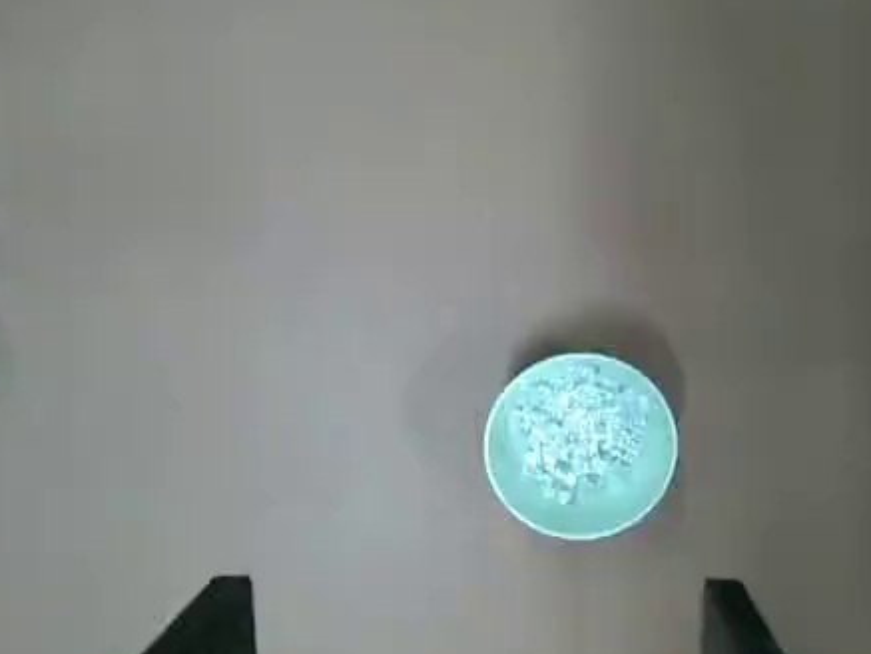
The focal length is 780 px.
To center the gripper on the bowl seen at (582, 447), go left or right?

Right

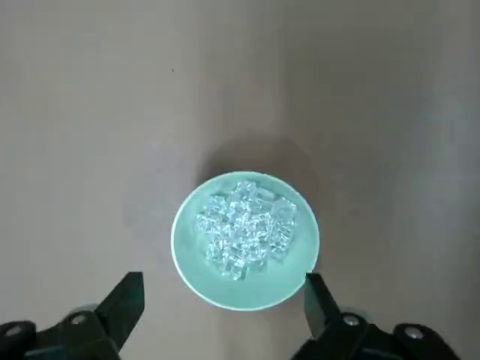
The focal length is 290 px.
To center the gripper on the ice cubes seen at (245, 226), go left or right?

Right

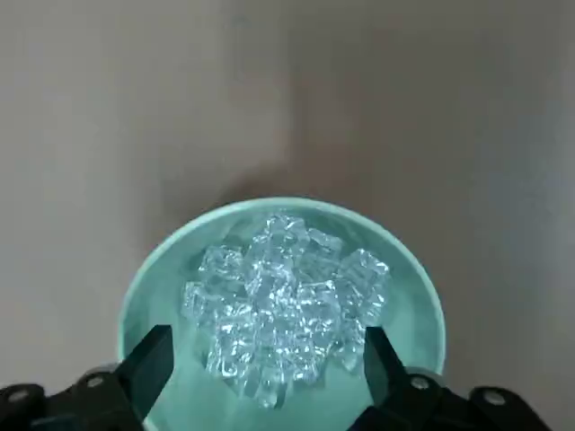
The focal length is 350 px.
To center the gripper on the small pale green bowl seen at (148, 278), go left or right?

Left

